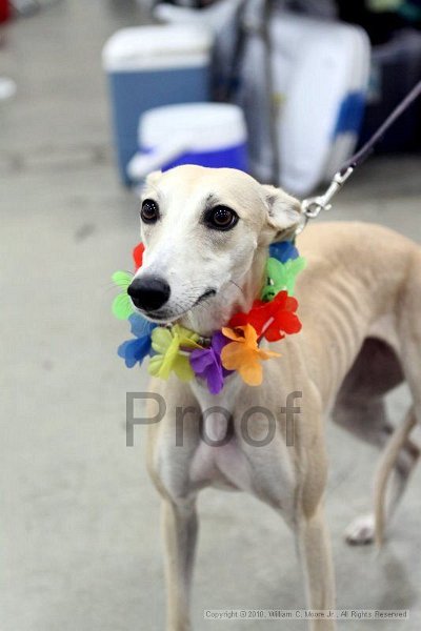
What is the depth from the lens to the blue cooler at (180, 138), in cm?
267.2
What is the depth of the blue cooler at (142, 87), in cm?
304.1
